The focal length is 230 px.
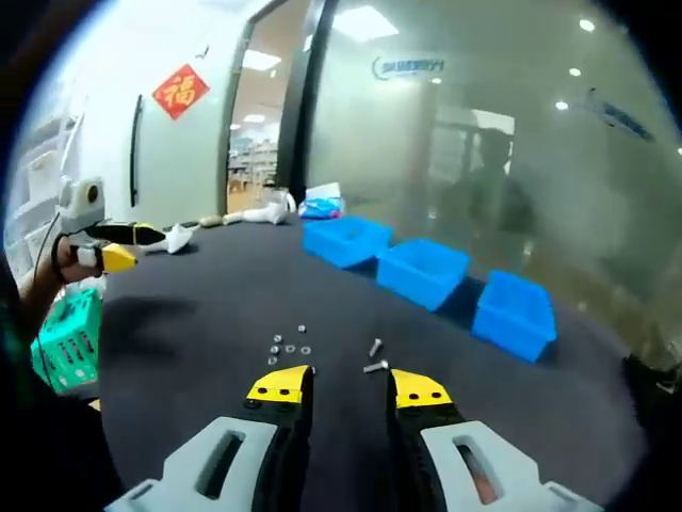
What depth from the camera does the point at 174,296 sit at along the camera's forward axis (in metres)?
0.249

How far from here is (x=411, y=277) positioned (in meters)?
0.316

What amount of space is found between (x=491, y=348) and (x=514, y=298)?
0.493ft

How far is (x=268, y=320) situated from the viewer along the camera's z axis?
24.9 cm

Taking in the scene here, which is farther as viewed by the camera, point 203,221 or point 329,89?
point 329,89

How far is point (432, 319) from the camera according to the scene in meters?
0.291

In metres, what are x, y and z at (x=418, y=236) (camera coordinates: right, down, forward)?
(0.187, -0.076, 0.611)

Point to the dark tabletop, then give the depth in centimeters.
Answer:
[192,309], 23.5 centimeters

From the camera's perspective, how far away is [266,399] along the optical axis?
7.2 cm

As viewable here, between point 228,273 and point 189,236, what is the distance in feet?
0.522

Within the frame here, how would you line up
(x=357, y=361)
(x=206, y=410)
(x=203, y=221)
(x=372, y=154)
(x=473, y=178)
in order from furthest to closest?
(x=372, y=154) → (x=203, y=221) → (x=473, y=178) → (x=357, y=361) → (x=206, y=410)

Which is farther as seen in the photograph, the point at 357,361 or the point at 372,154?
the point at 372,154

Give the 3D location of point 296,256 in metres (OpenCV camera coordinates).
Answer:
(-0.105, -0.013, 0.425)

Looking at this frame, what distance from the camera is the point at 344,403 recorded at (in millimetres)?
165

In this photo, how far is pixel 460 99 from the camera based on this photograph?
411mm

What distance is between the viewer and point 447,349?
23.8 cm

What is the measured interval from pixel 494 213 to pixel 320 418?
0.536m

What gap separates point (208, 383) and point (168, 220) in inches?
65.45
